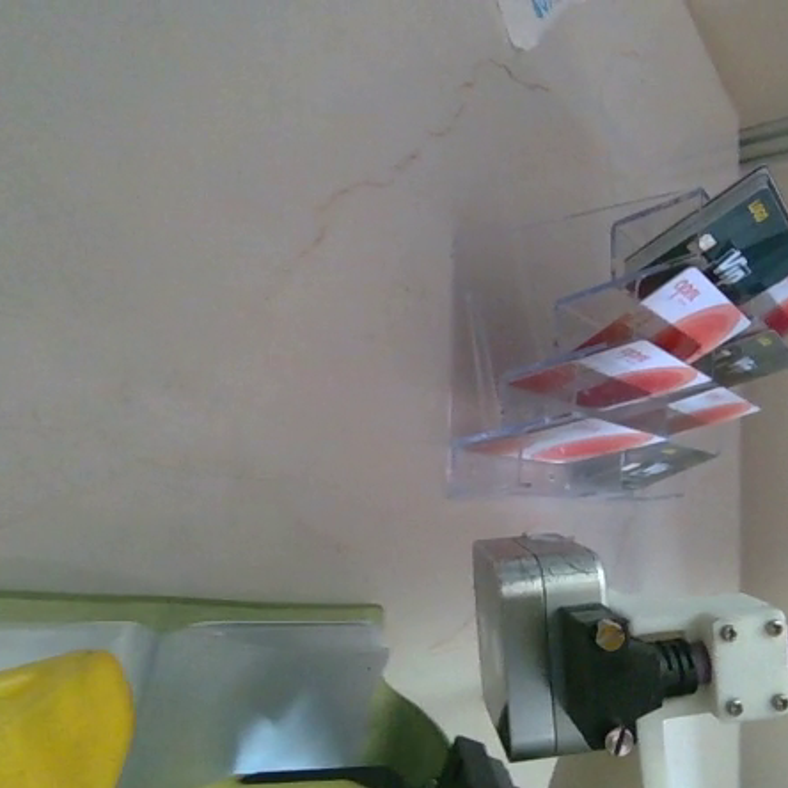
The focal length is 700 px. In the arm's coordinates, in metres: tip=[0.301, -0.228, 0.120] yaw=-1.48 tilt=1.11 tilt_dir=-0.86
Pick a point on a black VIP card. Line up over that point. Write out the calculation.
Black VIP card: at (740, 238)
Spot straight below the gripper: (62, 619)
Offset right in the image ≈ 0.170 m
Offset up in the image ≈ 0.115 m
Image right, in the arm's axes = (cos(yaw), sin(yaw)) = (cos(-1.48), sin(-1.48)) = (0.091, -0.996)
Image up, in the arm's axes = (-sin(yaw), cos(yaw)) = (0.996, 0.091)
Move = offset right · image right + offset up · image up = 0.170 · (0.091, -0.996) + 0.115 · (0.996, 0.091) = (0.130, -0.159) m
Goal = tip + move = (0.301, -0.228) + (0.130, -0.159) = (0.431, -0.387) m
Distance to move = √(0.130² + (-0.159)²) = 0.205 m
Lined up before the move (within 0.02 m)? 0.205 ≥ 0.02, so no
